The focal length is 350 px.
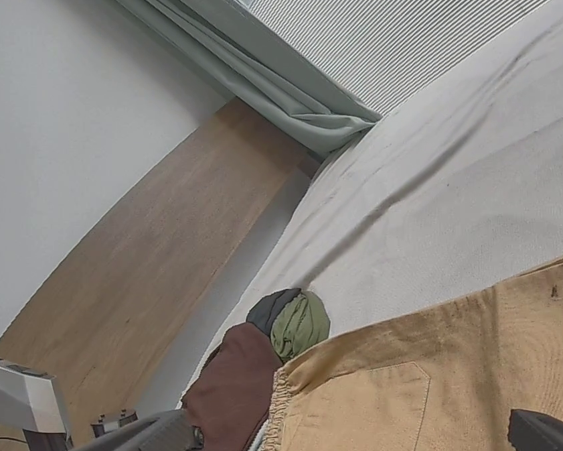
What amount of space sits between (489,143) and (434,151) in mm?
159

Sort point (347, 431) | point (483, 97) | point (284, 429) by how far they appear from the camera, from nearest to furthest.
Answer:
1. point (347, 431)
2. point (284, 429)
3. point (483, 97)

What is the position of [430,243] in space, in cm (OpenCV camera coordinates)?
(19.4, 2.3, 42.6)

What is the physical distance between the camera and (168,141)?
1.260 m

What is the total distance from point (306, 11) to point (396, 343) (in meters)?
1.203

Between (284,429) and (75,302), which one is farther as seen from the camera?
(75,302)

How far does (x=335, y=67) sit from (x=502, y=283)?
1170 mm

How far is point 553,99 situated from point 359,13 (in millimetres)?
881

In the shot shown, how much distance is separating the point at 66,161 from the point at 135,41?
636mm

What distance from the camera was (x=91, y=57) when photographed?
4.055 feet

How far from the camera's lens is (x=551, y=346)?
0.184m

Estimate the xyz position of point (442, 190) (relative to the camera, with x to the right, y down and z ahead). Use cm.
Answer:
(24.3, -5.5, 48.7)

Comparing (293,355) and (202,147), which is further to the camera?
(202,147)

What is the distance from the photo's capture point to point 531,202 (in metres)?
0.307

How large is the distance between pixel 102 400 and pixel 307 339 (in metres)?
0.679

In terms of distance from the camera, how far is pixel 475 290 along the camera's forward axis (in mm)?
301

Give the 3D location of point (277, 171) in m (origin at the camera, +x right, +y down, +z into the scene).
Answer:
(-0.019, -0.218, 1.397)

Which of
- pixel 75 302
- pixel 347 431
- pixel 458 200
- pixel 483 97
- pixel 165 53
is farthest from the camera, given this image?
pixel 165 53

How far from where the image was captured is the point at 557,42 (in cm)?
47.7

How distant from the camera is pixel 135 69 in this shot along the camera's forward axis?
1.307 meters

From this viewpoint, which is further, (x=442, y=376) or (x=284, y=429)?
(x=284, y=429)

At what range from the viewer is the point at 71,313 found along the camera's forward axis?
0.883 m

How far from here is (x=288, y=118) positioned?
4.304 feet
